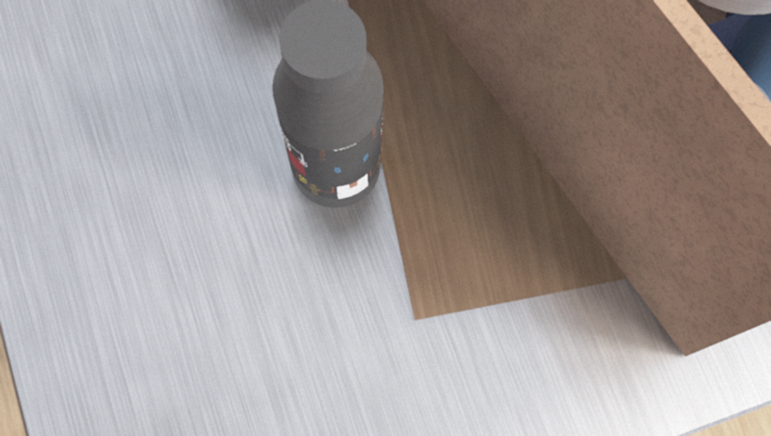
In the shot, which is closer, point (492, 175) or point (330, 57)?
point (330, 57)

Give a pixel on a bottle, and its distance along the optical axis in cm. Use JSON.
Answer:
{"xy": [329, 104], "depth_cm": 34.6}

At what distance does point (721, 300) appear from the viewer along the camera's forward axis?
367mm

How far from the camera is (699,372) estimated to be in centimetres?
43.3

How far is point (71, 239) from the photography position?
44.6 cm

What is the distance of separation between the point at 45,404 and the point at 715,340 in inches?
11.44

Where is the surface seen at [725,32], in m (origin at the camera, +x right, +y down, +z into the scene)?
(0.150, -0.082, 0.422)

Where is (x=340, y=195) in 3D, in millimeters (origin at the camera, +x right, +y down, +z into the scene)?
(-20, -10, 434)

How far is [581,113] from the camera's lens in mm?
386

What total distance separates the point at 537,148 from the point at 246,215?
0.462 feet

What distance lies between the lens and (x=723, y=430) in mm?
1335

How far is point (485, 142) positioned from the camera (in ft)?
1.511

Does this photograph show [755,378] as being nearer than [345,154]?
No

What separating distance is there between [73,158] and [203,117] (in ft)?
0.211

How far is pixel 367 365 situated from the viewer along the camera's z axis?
432mm

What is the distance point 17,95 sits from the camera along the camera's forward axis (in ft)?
1.525

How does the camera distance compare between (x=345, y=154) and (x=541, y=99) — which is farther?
(x=541, y=99)

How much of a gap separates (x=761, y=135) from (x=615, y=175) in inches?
4.37
